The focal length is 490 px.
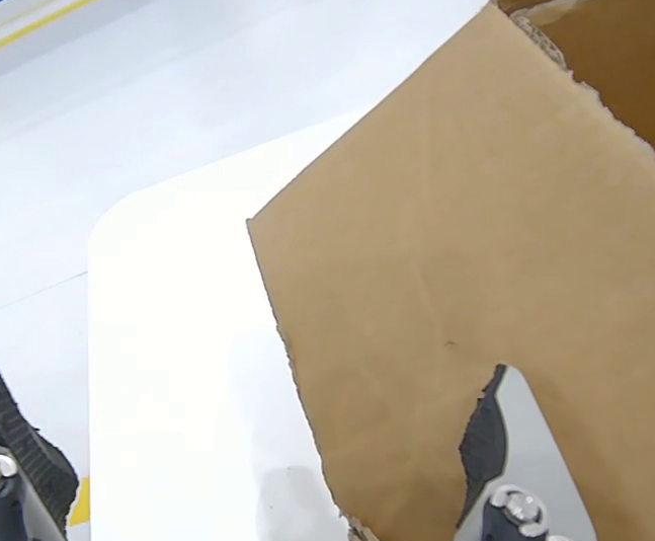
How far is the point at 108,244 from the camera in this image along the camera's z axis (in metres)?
0.376

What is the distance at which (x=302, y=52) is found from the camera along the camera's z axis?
1.701 m

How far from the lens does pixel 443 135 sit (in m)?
0.172

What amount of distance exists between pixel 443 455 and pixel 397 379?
0.025 metres

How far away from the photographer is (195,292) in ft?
1.101

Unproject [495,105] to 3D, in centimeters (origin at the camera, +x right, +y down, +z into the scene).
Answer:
(5.2, -5.1, 16.9)

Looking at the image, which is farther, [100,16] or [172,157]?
[100,16]

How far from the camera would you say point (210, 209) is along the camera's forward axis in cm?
38.0

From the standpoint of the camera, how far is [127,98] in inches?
69.35

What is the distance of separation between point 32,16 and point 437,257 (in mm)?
2971

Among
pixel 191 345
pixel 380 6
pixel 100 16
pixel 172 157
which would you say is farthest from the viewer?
pixel 100 16

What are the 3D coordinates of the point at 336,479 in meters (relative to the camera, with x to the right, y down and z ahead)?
(0.004, 0.064, 0.144)

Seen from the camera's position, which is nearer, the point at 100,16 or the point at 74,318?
the point at 74,318

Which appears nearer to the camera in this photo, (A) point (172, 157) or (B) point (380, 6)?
(A) point (172, 157)

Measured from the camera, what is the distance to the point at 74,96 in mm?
1846

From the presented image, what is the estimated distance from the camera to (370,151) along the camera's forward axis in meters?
0.188

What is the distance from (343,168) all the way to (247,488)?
175mm

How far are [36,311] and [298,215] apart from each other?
132.1 centimetres

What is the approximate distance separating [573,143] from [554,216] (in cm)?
2.2

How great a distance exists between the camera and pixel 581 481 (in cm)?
11.5

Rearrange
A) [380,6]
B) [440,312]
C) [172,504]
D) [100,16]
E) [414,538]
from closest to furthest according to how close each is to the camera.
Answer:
[414,538] → [440,312] → [172,504] → [380,6] → [100,16]

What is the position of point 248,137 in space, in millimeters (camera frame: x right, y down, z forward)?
(-236, -395, 1499)

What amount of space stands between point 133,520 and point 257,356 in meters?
0.122
